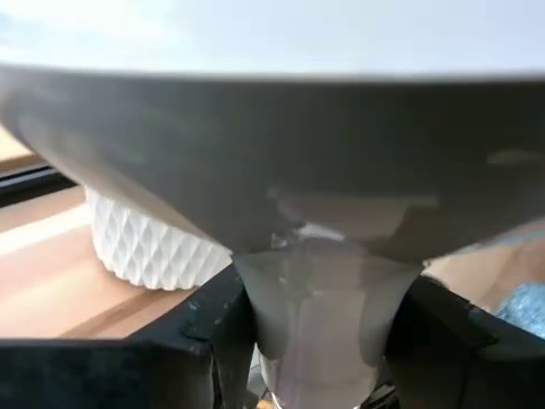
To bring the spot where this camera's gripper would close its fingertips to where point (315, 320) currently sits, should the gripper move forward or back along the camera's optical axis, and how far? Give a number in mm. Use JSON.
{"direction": "back", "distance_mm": 35}

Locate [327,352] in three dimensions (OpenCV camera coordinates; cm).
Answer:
(1.2, 3.2, 7.8)

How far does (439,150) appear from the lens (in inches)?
1.90

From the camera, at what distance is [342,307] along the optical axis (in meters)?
0.071

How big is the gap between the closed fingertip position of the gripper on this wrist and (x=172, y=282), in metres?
0.168

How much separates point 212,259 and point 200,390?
205 millimetres

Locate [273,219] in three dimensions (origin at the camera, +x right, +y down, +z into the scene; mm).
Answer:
(0, 3, 62)

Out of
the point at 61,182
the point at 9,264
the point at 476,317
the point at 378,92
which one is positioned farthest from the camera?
the point at 61,182

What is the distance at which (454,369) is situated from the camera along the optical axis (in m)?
0.061

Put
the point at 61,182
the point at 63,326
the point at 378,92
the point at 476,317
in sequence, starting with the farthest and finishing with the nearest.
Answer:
the point at 61,182, the point at 63,326, the point at 476,317, the point at 378,92

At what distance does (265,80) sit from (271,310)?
0.160 ft

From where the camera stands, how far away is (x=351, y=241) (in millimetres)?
62

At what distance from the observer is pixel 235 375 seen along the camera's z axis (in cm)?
7.4

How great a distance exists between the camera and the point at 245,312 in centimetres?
8.0

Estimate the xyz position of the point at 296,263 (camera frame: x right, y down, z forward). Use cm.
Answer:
(0.4, 1.1, 6.8)

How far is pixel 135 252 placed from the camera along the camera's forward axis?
9.30 inches

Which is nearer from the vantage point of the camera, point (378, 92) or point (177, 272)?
point (378, 92)

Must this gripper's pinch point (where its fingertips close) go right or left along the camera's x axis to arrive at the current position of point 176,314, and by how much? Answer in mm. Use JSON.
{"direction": "left", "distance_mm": 28}

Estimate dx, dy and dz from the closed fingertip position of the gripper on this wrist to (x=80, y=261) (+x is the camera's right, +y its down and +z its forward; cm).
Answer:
(-15.3, 2.3, 16.2)

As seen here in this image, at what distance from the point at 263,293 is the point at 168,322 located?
0.066 ft

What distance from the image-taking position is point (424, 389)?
71mm

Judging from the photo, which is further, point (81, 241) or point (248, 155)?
point (81, 241)

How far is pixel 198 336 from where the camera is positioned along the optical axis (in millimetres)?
60

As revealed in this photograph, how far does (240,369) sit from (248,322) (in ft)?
0.033

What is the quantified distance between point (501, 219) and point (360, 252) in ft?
0.072

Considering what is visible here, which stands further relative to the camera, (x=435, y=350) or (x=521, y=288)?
(x=521, y=288)

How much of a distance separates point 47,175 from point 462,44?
1.154ft
